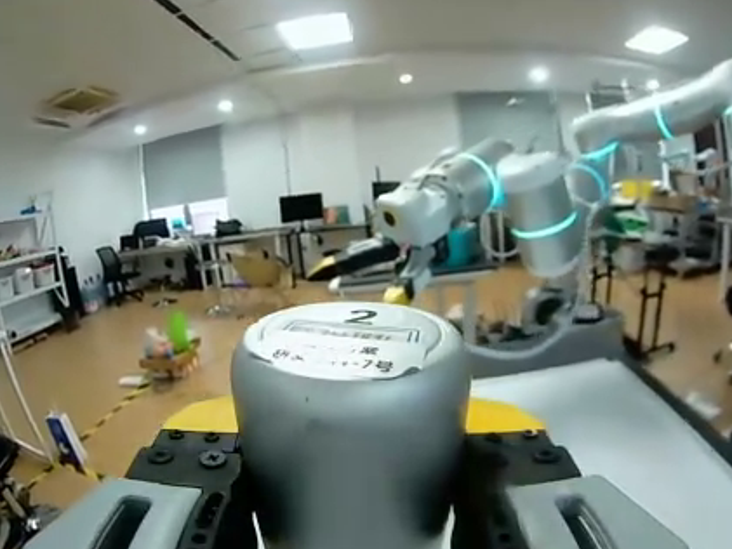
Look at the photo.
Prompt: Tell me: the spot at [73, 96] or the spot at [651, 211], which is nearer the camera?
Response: the spot at [73, 96]

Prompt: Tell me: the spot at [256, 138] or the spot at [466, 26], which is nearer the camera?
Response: the spot at [466, 26]

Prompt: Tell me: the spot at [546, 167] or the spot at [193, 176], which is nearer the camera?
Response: the spot at [546, 167]

